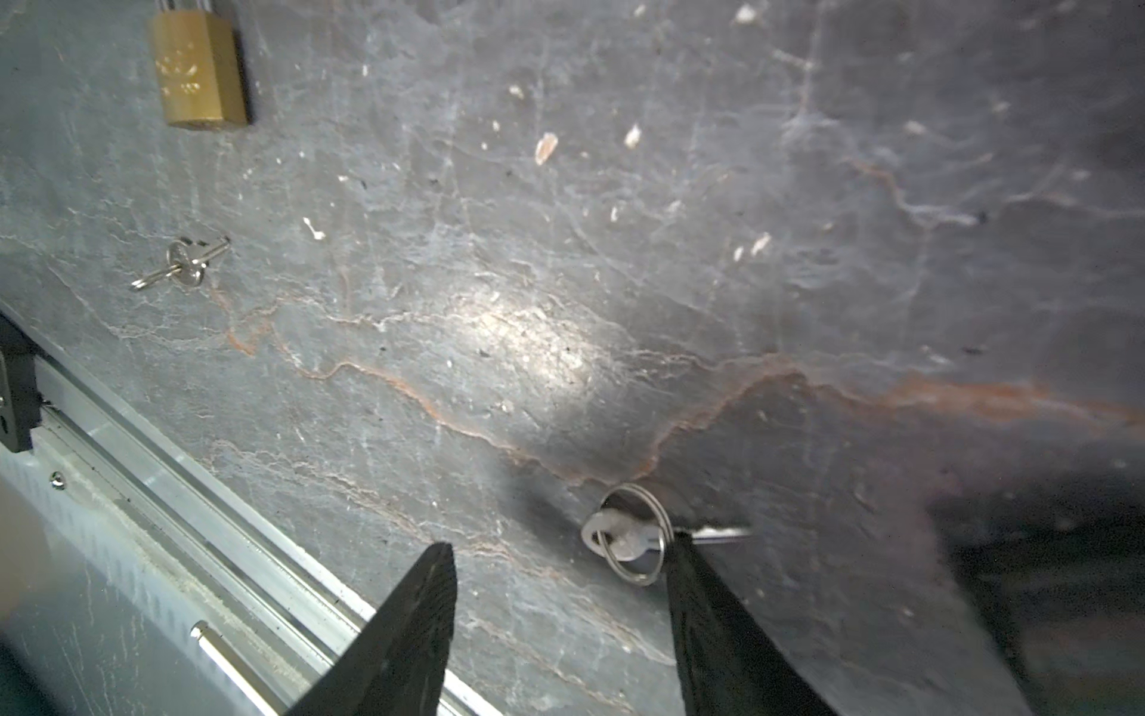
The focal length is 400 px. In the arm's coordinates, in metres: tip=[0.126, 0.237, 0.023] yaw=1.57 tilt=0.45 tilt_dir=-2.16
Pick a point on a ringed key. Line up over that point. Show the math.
Ringed key: at (624, 535)
Spot straight below the gripper: (578, 532)
Error right in the picture ≈ 0.013 m
Error up in the picture ≈ 0.003 m
Picture right, in the arm's axes = (cos(yaw), sin(yaw)) = (cos(1.57), sin(1.57)) = (0.001, 1.000)
Picture up, in the arm's axes = (-sin(yaw), cos(yaw)) = (-1.000, 0.001)
Move = error right × picture right + error up × picture up = 0.013 × (0.001, 1.000) + 0.003 × (-1.000, 0.001) = (-0.003, 0.013) m
New position = tip + move = (0.126, 0.237) + (-0.003, 0.013) = (0.123, 0.250) m
Length of the move = √((-0.003)² + 0.013²) = 0.013 m
Already lined up (within 0.02 m)? 0.013 < 0.02, so yes
